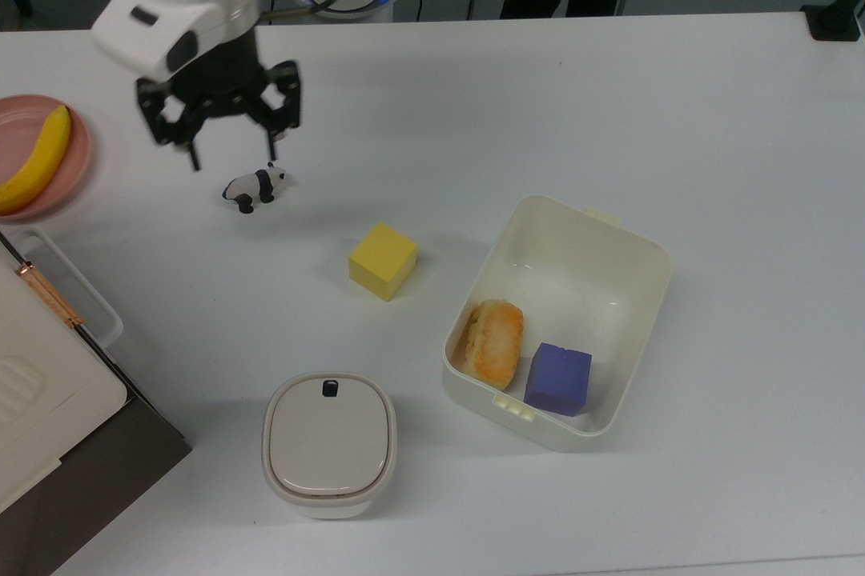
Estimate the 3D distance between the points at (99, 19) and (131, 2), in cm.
2.5
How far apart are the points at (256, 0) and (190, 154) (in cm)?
19.5
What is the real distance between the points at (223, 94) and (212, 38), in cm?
10.1
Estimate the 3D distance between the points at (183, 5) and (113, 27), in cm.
5.1
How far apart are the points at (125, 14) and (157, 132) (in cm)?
15.0
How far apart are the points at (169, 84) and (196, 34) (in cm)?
11.4
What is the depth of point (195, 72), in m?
0.561
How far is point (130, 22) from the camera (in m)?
0.496
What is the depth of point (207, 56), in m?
0.546
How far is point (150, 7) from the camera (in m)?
0.496
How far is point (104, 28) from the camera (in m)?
0.497
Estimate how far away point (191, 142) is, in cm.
66.2
